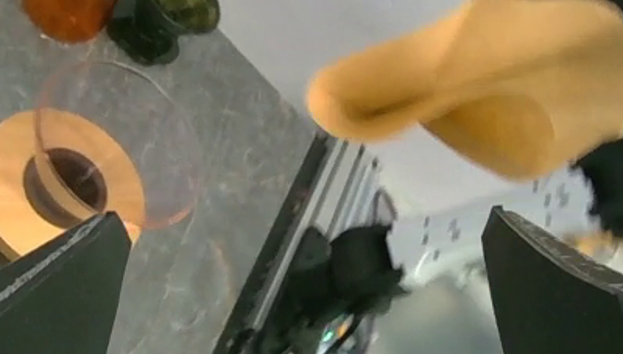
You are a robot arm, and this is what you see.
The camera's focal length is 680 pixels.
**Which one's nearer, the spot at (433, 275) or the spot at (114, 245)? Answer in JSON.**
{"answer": "spot at (114, 245)"}

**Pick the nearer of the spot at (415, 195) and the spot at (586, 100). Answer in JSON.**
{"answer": "spot at (586, 100)"}

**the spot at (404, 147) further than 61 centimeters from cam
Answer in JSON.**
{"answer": true}

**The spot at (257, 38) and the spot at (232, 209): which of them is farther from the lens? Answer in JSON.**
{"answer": "spot at (257, 38)"}

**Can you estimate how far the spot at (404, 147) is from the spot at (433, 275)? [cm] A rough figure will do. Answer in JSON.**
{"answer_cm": 35}

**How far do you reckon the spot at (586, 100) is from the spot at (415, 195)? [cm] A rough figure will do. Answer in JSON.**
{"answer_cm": 80}

